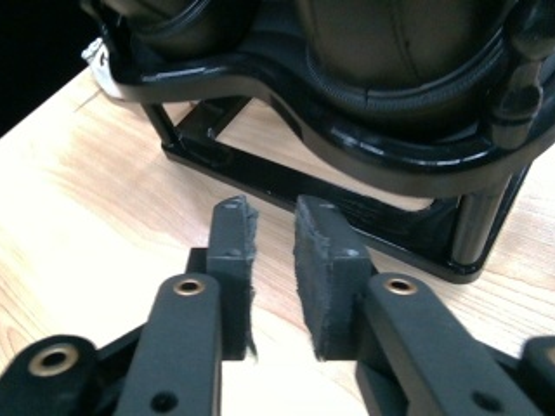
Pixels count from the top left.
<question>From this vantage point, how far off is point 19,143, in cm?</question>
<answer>About 42.3cm.</answer>
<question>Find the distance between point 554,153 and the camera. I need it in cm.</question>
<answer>It's 26.0cm away.</answer>
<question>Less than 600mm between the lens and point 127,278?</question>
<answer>yes</answer>
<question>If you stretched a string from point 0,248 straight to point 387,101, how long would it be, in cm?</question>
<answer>About 35.7cm.</answer>
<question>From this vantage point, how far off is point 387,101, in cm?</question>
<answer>It's 13.9cm away.</answer>
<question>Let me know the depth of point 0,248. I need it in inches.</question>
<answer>Approximately 12.8in.</answer>
